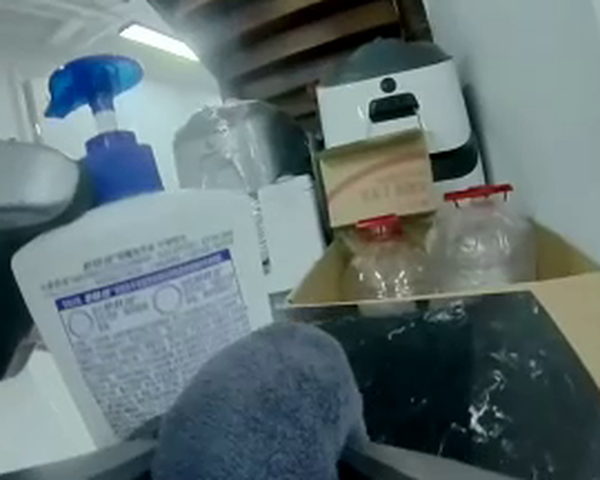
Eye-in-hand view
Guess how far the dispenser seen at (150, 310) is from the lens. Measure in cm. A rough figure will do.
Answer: ~10 cm.
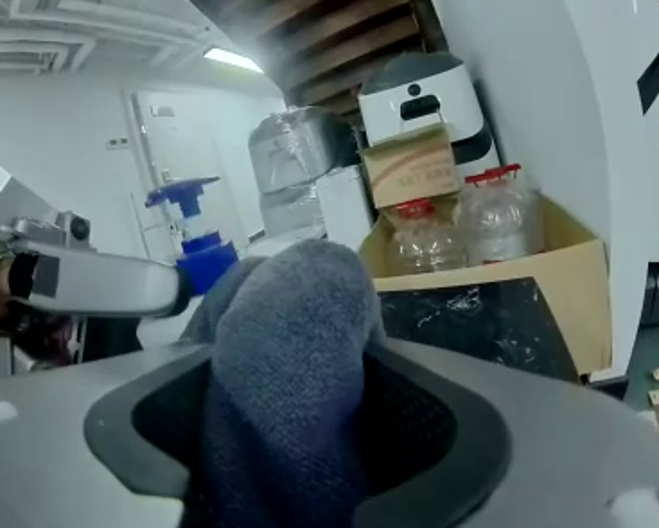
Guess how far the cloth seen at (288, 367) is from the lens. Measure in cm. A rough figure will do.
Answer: ~8 cm.
